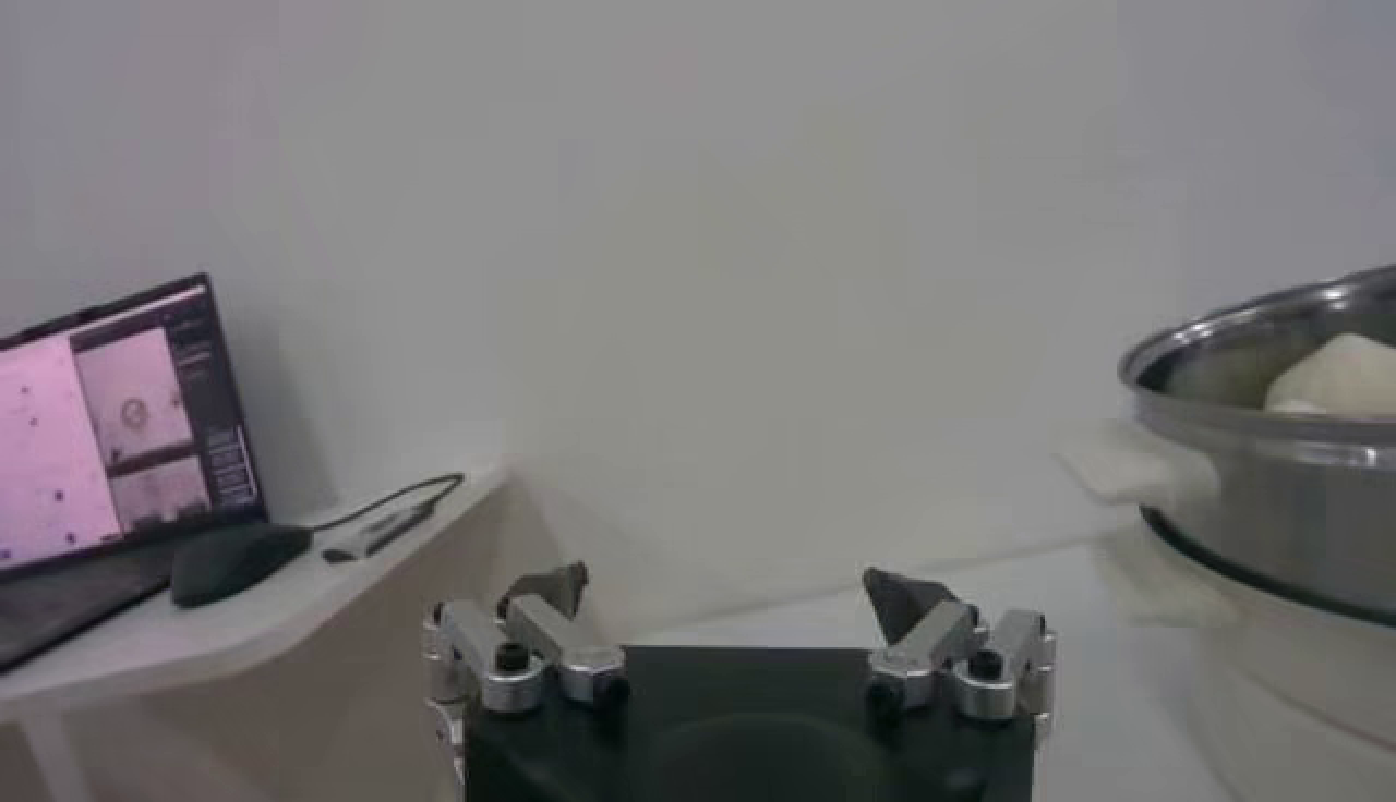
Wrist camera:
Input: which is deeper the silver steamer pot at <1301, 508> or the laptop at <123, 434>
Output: That would be the laptop.
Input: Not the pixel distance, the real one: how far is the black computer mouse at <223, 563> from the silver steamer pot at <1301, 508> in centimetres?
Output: The distance is about 61.0 cm.
